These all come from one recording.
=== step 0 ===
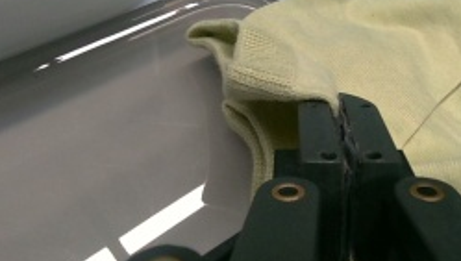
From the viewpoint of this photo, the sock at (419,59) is 163 millimeters away.
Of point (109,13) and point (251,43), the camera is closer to point (251,43).
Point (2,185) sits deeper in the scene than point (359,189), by 54 millimeters.
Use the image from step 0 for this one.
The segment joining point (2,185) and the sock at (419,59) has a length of 158 millimeters.
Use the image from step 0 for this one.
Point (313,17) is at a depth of 166 millimeters.
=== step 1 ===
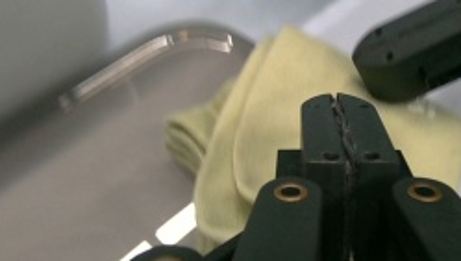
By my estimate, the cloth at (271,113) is 114 millimeters from the camera.
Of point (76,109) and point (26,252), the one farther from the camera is point (76,109).
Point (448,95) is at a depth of 175 millimeters.
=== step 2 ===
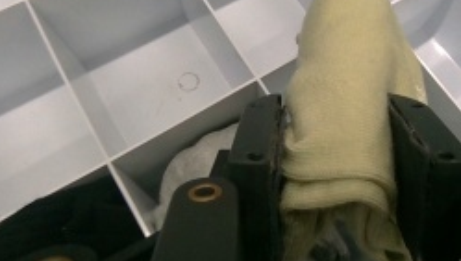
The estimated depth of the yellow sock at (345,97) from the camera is 84 millimeters.
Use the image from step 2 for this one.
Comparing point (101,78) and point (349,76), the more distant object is point (101,78).
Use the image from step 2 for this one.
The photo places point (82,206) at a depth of 144 millimeters.
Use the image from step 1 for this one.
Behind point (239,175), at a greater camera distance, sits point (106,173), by 46 millimeters.
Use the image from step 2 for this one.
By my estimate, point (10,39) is 184 millimeters from the camera.
